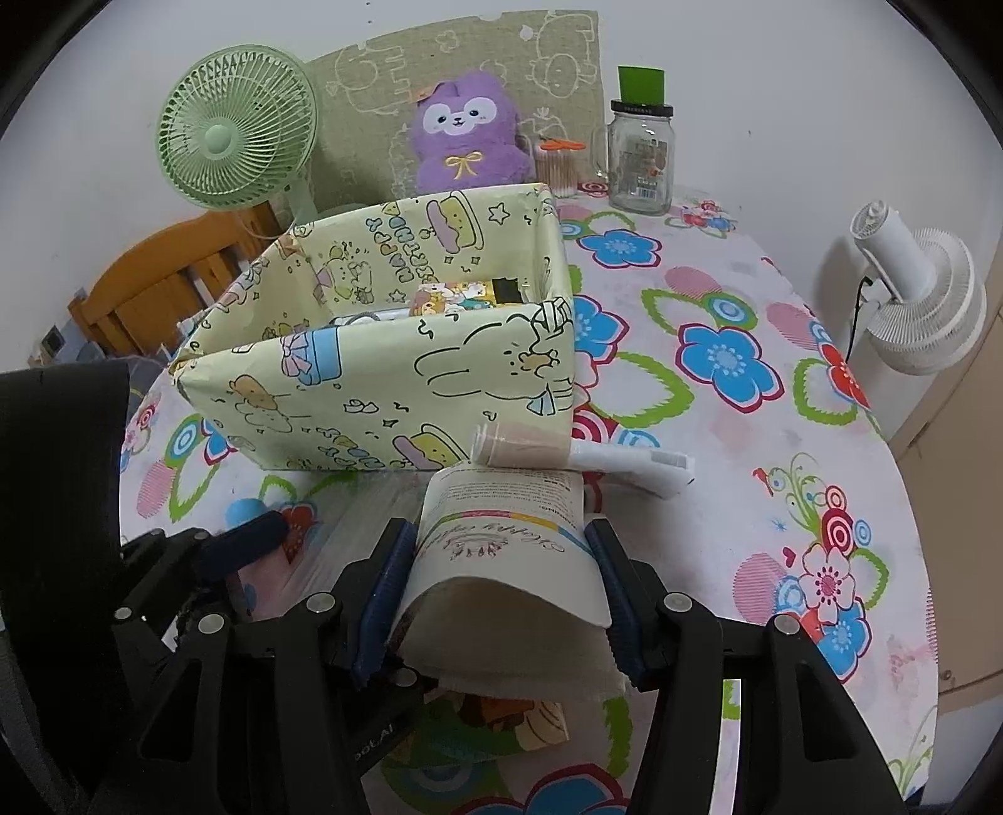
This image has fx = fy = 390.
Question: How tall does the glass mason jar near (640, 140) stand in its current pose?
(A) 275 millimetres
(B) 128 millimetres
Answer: B

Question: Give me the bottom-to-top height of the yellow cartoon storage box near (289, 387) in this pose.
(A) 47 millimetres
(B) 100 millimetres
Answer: B

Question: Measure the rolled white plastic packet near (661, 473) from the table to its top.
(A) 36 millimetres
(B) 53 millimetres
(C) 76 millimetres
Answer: B

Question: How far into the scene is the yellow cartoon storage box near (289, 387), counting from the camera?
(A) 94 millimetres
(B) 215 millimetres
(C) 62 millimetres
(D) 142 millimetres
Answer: D

